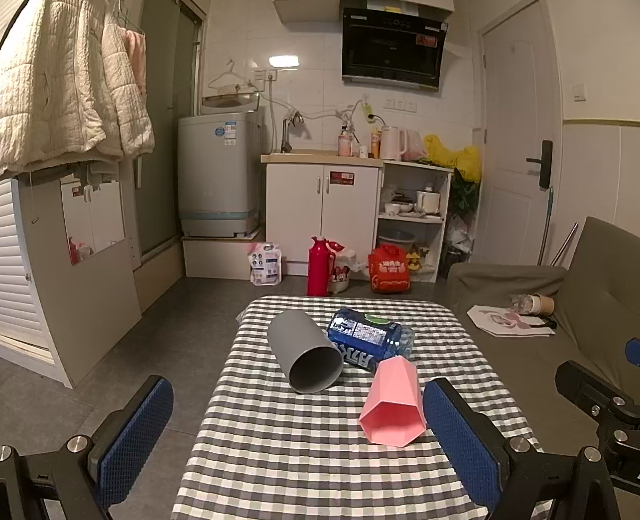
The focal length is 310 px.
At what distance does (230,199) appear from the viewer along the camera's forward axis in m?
1.814

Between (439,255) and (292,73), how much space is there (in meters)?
1.730

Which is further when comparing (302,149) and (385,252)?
(302,149)

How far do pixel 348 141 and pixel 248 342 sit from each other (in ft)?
5.678

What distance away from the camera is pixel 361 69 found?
1.900 metres

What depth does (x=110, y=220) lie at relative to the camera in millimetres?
1142

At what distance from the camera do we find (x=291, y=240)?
199.3 centimetres

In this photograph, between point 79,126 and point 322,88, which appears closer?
point 79,126

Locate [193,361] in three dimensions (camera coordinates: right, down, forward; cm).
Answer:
(-51.5, 41.2, 113.2)

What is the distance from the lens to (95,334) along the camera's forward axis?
101.2 cm

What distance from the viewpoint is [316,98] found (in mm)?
2072

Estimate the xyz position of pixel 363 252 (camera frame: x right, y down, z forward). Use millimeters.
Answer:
(283, -49, 1999)

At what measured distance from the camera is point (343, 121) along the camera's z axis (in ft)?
6.953

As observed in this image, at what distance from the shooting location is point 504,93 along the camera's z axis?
1.564 m

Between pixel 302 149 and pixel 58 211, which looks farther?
pixel 302 149

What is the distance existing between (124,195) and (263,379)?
1.353 metres

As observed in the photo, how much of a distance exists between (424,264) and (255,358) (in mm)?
1931

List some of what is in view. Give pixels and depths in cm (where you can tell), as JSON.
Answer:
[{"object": "blue water bottle", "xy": [370, 337]}, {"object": "pink faceted cup", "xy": [391, 407]}, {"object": "grey cup", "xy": [305, 357]}, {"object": "checkered table", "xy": [308, 488], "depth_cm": 22.1}]
